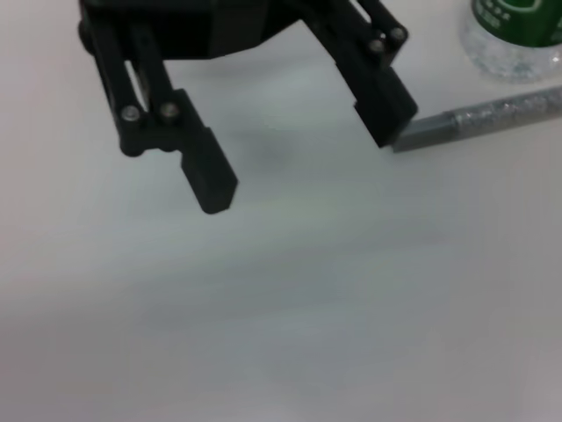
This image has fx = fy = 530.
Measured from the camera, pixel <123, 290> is 249 millimeters away.
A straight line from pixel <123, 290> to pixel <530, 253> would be 191 millimeters long.
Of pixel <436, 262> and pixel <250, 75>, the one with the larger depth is pixel <250, 75>.
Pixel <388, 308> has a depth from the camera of 241 millimeters.
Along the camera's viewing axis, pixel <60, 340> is 239 millimeters out.
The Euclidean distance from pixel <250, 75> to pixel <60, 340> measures 173 millimeters.
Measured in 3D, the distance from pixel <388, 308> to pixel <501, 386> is 55 millimeters.
